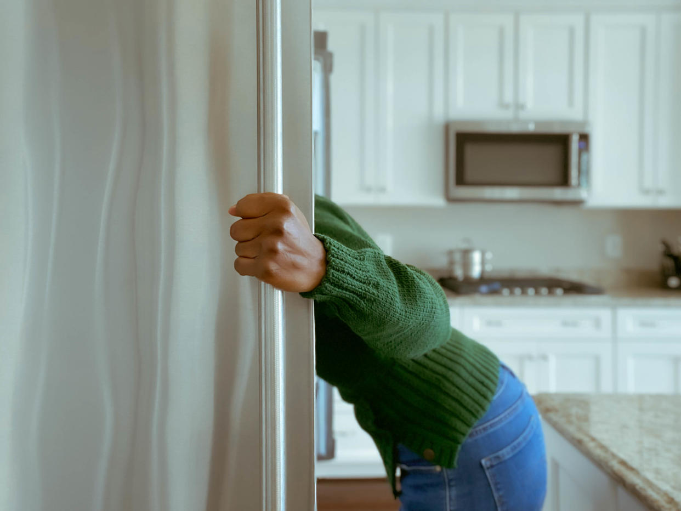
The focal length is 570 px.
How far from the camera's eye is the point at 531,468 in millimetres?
955

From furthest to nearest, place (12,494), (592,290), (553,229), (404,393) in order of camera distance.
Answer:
(553,229)
(592,290)
(404,393)
(12,494)

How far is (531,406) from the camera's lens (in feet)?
3.36

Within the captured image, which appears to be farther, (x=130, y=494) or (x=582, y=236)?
(x=582, y=236)

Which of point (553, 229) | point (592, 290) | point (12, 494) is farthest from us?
point (553, 229)

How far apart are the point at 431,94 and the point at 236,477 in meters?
2.36

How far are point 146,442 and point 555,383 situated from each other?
2215 mm

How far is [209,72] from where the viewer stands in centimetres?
48

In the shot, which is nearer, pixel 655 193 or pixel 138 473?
pixel 138 473

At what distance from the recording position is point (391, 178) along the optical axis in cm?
262

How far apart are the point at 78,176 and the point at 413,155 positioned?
2.24m

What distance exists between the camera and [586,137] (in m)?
2.54

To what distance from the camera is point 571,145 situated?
2.54 m

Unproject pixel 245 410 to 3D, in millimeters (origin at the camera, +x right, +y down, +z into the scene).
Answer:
(-82, 134, 490)

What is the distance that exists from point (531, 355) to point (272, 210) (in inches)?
84.8

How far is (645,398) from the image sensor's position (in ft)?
3.44

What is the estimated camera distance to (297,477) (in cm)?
48

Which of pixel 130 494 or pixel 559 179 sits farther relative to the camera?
pixel 559 179

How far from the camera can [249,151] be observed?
19.0 inches

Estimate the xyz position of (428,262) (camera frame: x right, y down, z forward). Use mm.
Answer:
(460, 39, 2961)

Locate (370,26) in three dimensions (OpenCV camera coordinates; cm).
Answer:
(14, -104, 256)

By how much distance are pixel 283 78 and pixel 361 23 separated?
2288 mm

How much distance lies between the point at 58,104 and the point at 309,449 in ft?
1.19
